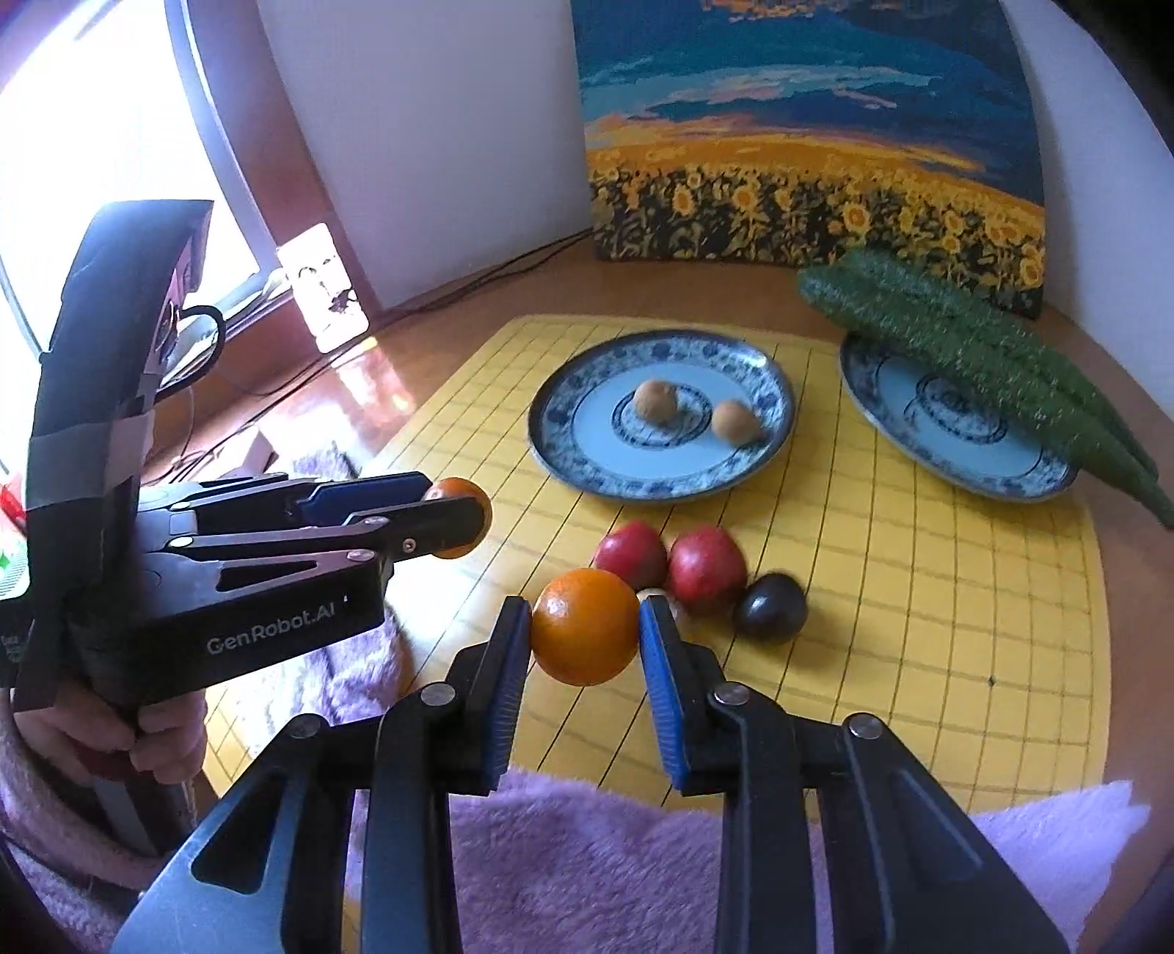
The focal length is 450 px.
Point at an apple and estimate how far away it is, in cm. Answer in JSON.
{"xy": [629, 551], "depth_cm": 16.8}
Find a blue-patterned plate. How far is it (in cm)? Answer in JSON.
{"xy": [588, 435], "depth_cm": 25.1}
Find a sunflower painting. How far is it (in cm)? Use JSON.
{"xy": [752, 130], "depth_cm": 30.4}
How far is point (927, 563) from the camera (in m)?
0.158
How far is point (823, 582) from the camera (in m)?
0.168
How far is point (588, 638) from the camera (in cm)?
10.7
